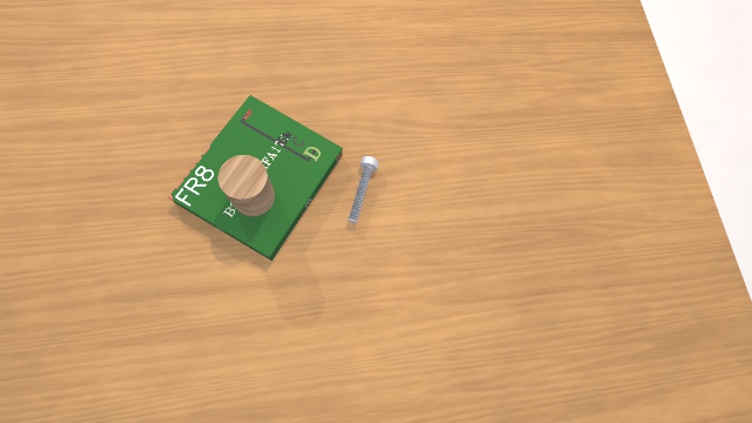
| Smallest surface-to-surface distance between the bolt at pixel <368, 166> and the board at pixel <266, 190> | 1.3 cm |
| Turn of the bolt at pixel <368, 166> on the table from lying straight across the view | 75 deg |
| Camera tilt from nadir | 18 deg |
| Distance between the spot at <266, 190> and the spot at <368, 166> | 7.2 cm |
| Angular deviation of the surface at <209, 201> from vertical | 90 deg |
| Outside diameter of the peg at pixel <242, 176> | 2.5 cm |
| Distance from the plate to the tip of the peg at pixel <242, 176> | 3.3 cm |
